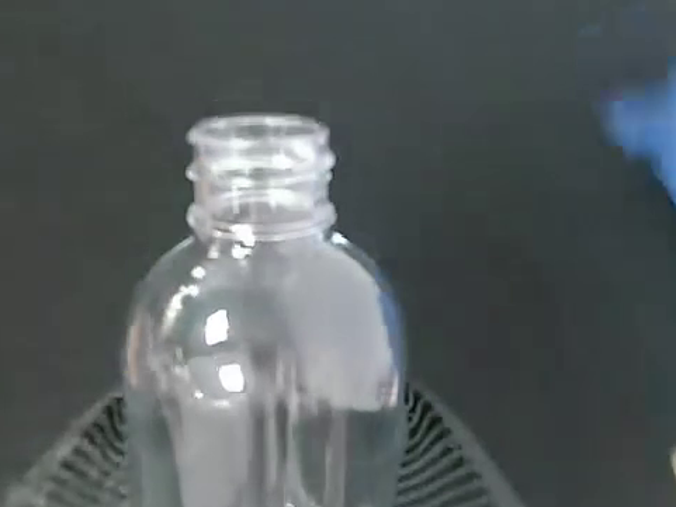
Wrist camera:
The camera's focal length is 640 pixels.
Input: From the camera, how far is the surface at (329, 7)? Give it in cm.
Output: 30.7 cm.
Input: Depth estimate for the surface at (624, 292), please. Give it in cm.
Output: 28.7 cm.
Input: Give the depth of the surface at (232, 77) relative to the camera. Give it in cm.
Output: 28.8 cm.
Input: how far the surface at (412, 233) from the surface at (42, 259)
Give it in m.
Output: 0.157 m.
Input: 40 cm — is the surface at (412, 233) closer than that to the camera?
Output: Yep.
